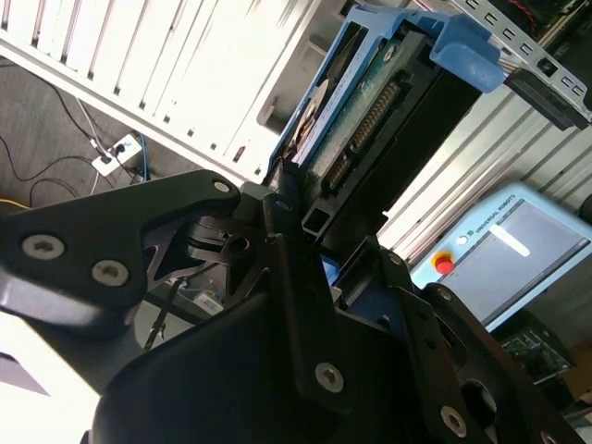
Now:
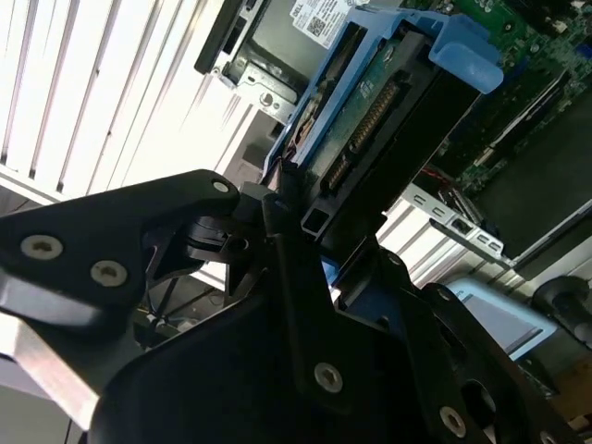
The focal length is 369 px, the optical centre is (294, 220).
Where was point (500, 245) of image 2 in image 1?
[584, 89]
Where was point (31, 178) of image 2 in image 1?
[90, 79]
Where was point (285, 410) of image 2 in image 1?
on the gripper
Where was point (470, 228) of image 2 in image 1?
[555, 70]
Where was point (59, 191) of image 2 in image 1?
[116, 94]
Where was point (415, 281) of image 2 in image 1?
[464, 193]
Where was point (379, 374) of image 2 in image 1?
on the gripper
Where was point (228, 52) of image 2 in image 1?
out of view
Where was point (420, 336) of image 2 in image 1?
on the gripper
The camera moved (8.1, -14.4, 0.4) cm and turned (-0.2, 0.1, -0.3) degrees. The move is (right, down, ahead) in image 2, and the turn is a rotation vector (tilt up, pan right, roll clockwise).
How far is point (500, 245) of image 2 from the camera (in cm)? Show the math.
In image 1: (584, 89)
Lens distortion: small
Corrected for the turn = (584, 89) rotated by (0.2, -0.1, 0.3) degrees = (584, 89)
Parallax in y = 89 − 245 = -156 px
Pixels from centre = 89 − 220 = -131 px
Depth = (focal length × move down − pixels from centre × move ahead) ÷ parallax = (369 × (-14.4) − (-131) × 0.4) ÷ (-156) = (-5313.6 − (-52.4)) ÷ (-156) = -5261.2 ÷ (-156) = 33.7 cm
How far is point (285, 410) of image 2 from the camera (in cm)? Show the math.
In image 1: it moves with the camera, so can't triangulate
Depth ≈ 6.1 cm
